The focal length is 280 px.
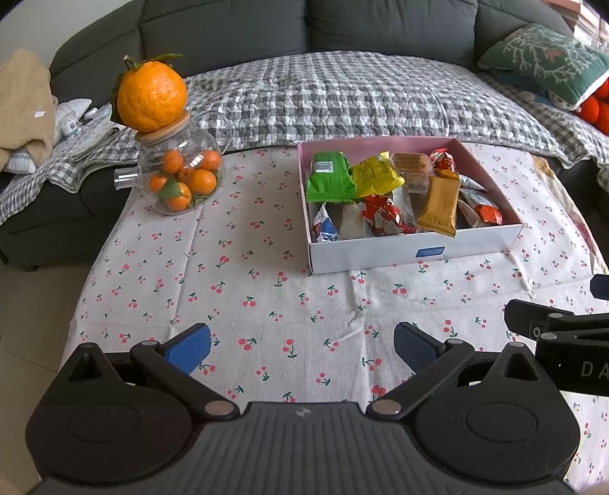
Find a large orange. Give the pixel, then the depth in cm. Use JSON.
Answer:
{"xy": [152, 97], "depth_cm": 25.9}

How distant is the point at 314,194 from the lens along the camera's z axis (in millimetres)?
305

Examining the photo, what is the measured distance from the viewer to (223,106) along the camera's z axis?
17.17 inches

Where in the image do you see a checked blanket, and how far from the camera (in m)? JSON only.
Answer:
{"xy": [342, 99], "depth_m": 0.415}

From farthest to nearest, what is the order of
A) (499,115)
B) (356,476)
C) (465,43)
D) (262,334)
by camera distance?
1. (465,43)
2. (499,115)
3. (262,334)
4. (356,476)

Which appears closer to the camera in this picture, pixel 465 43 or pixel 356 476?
pixel 356 476

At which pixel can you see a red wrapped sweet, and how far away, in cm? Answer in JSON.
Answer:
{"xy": [382, 214], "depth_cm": 25.2}

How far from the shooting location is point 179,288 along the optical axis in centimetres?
30.0

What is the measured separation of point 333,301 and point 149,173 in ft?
0.970

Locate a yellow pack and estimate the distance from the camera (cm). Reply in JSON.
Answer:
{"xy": [375, 175], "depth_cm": 30.3}

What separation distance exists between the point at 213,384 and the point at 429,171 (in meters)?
0.317

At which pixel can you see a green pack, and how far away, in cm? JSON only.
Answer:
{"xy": [329, 176], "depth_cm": 30.1}

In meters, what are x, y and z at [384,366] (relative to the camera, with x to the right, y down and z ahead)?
(0.070, 0.092, 0.222)

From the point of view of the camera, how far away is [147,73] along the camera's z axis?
249 mm

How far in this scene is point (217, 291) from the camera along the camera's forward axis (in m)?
0.292

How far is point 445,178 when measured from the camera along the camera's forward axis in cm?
29.8

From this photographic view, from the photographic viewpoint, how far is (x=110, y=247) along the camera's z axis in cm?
35.5

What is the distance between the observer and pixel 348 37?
0.643m

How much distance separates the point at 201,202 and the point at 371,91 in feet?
1.119

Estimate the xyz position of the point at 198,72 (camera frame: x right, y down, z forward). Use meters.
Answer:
(-0.329, -0.593, 0.721)

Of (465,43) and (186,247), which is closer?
(186,247)

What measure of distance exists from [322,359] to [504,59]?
36.61 inches

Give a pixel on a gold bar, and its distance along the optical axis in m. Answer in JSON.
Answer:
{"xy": [437, 205], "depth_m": 0.258}
